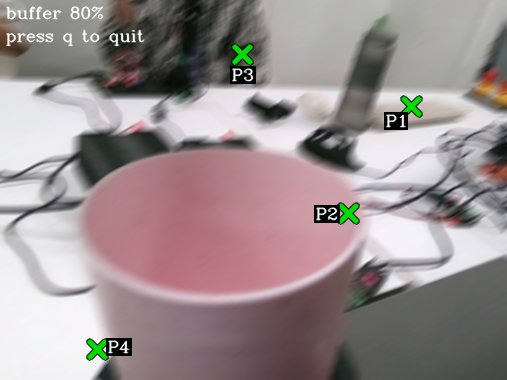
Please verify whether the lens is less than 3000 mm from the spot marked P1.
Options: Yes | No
Yes

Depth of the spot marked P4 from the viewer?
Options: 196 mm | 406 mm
406 mm

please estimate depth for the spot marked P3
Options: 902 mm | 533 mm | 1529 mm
1529 mm

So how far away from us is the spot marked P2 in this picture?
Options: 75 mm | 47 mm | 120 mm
120 mm

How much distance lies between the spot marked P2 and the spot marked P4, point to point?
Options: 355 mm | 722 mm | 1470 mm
355 mm

